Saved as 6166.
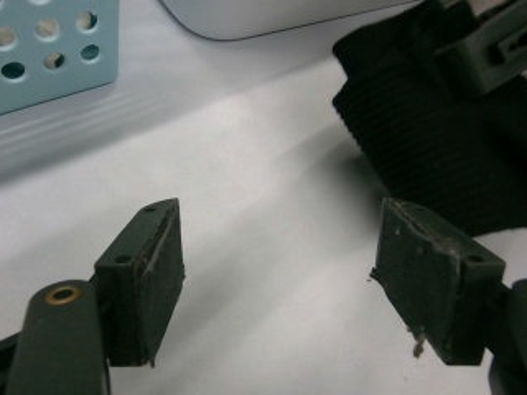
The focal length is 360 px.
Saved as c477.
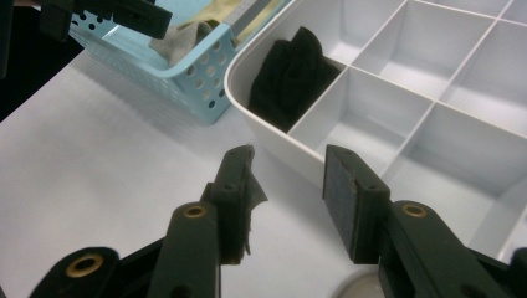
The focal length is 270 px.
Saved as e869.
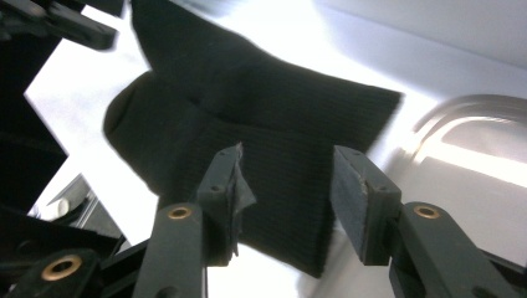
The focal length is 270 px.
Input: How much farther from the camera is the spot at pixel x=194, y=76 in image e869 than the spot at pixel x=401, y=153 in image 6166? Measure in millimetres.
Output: 82 millimeters
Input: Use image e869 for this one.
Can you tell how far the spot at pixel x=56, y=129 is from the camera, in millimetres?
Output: 315 millimeters
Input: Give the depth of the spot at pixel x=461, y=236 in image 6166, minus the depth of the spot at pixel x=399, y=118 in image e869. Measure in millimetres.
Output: -71 millimeters
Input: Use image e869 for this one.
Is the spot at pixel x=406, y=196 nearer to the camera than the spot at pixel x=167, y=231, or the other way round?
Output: the spot at pixel x=167, y=231
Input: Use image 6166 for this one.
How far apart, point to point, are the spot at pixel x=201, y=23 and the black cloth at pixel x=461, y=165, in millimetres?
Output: 149 millimeters
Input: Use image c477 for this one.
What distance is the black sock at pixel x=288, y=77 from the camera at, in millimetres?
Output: 190 millimeters
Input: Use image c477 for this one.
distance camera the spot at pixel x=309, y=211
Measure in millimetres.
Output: 207 millimeters
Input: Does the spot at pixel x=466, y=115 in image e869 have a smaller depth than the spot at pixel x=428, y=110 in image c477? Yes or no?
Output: yes
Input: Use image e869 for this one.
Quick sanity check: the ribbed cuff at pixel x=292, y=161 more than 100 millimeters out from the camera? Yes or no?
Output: yes
